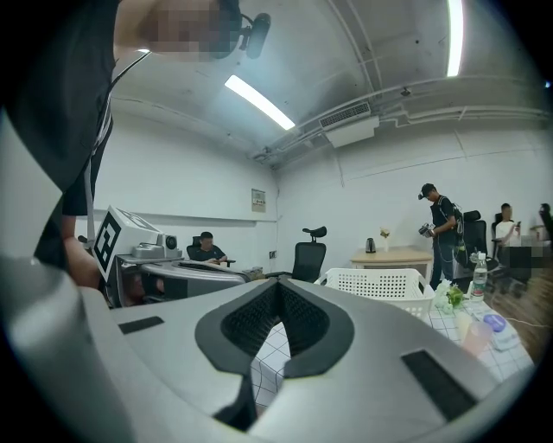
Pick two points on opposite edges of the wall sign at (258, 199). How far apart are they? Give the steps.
Physical span ≈ 57.6 cm
Opposite edges: (258, 190), (258, 212)
Span in pixels = 212 - 190 = 22 px
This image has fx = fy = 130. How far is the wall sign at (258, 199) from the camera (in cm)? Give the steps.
Distance from the camera = focal length * physical span / span in pixels = 130 * 57.6 / 22 = 340.4 cm
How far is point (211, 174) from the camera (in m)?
2.42
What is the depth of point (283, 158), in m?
3.59
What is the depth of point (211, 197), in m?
2.39
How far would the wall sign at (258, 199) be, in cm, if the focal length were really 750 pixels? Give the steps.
Distance from the camera = focal length * physical span / span in pixels = 750 * 57.6 / 22 = 1963.6 cm
